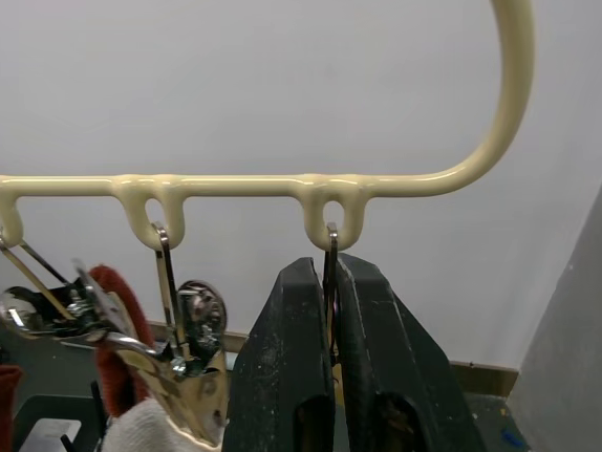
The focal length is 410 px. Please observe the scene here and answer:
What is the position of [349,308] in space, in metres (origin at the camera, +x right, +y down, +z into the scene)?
(0.009, 0.016, 0.078)

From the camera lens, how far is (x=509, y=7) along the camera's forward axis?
0.234 feet

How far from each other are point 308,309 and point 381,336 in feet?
0.045

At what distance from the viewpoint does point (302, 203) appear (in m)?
0.099

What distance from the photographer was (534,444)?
904 mm

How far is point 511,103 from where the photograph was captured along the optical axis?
80 mm

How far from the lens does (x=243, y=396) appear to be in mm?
62

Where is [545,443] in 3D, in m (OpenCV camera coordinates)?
(0.515, 0.457, 0.865)

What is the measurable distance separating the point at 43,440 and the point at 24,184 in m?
1.008

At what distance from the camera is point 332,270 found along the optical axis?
96 mm

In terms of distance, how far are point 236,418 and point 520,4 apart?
83mm

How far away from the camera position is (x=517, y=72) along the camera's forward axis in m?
0.077

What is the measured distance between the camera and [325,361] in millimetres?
64

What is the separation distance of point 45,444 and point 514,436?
3.416ft

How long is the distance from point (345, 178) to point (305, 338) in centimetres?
4.2

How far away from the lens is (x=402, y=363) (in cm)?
6.4

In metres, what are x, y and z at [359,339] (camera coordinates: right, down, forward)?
(0.010, 0.019, 0.069)
